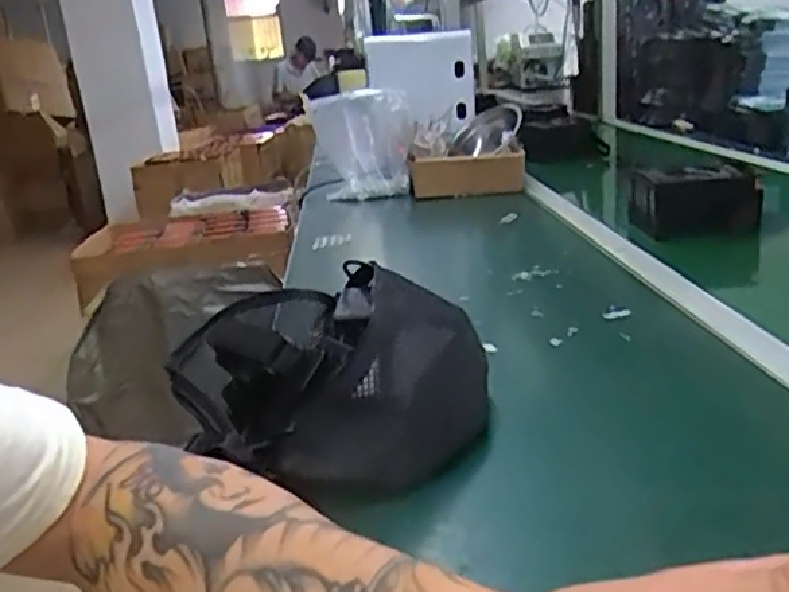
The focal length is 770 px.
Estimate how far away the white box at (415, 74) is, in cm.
147.2
